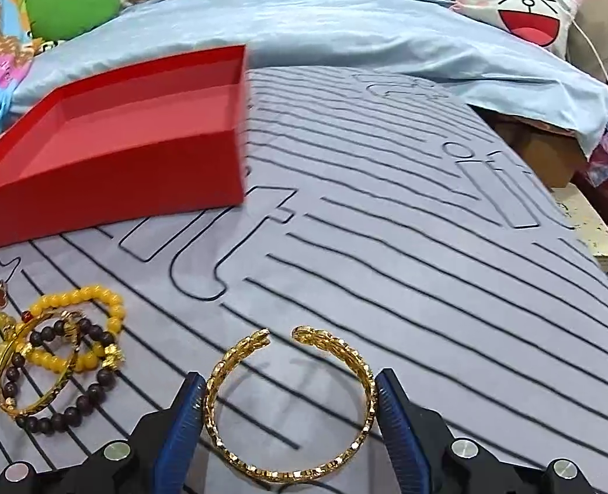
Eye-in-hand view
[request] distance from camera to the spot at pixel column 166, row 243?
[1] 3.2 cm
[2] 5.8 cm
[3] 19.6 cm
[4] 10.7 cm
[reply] [3] 19.6 cm
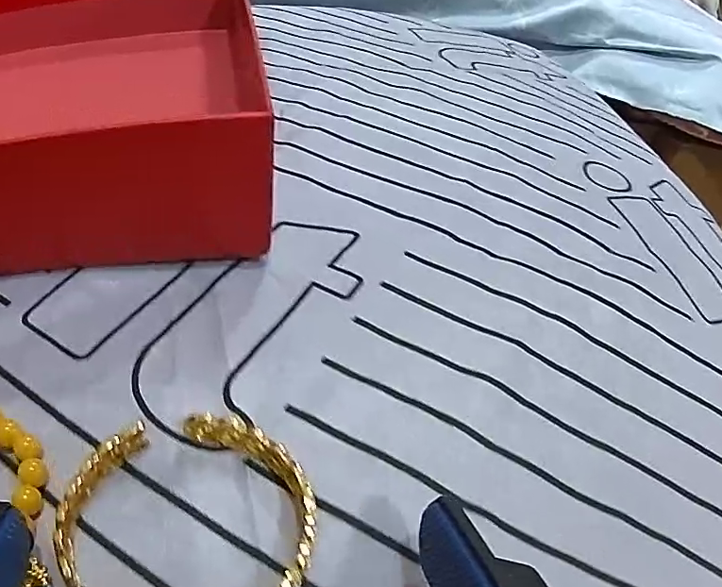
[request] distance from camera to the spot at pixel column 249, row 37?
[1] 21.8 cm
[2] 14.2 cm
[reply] [1] 21.8 cm
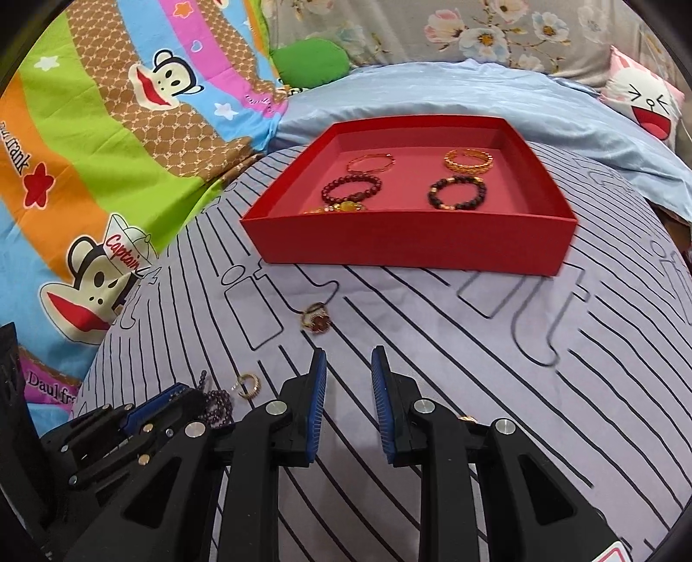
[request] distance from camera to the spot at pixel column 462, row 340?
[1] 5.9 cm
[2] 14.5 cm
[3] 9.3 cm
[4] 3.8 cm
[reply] [2] 14.5 cm
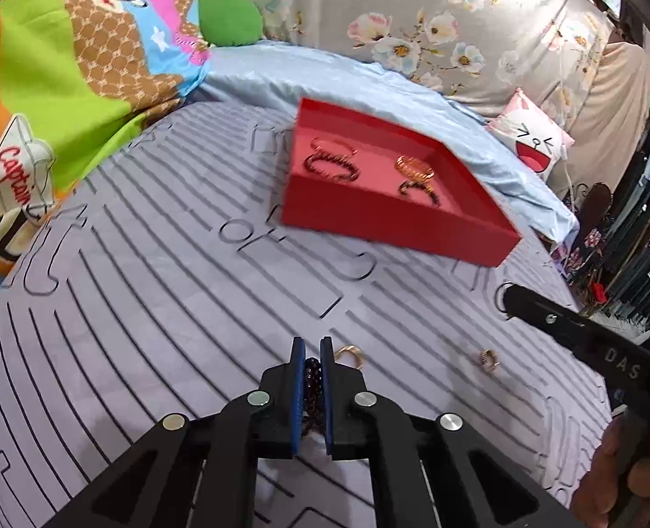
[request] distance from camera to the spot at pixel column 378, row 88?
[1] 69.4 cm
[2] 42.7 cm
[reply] [1] 69.4 cm
